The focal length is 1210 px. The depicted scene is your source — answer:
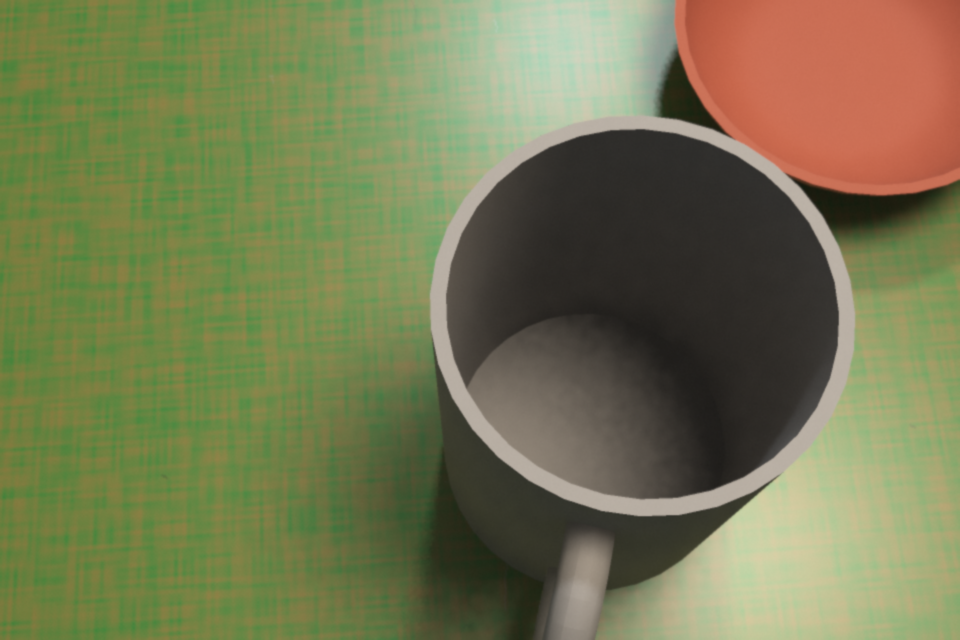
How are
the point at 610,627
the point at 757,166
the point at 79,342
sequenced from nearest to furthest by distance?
1. the point at 757,166
2. the point at 610,627
3. the point at 79,342

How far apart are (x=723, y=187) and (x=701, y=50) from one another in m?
0.121

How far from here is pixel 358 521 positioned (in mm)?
330

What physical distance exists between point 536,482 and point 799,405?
2.49 inches

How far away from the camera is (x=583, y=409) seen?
1.102 feet

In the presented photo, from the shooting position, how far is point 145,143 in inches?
14.43

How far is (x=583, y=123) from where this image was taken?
0.241 m

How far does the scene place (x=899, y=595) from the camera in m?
0.324

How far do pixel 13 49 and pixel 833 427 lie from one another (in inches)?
10.71

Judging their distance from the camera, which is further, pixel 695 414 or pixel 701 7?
pixel 701 7

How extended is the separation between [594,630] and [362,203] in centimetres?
17.2

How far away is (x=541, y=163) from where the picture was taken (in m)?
0.244

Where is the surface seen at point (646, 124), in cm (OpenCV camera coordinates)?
(3.3, -3.9, 24.1)

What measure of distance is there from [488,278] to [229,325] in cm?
10.0

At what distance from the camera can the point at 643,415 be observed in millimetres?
335

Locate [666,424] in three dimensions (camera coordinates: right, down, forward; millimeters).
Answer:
(51, 29, 335)

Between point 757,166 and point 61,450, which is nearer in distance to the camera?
point 757,166

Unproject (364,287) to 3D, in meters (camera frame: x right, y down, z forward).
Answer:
(-0.034, -0.009, 0.352)

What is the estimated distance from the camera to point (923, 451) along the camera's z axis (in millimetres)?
336

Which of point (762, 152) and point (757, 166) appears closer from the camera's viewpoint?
point (757, 166)

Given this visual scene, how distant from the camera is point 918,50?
0.374 meters

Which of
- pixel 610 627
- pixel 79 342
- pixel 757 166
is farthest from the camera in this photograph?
pixel 79 342

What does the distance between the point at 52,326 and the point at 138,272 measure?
2.8cm
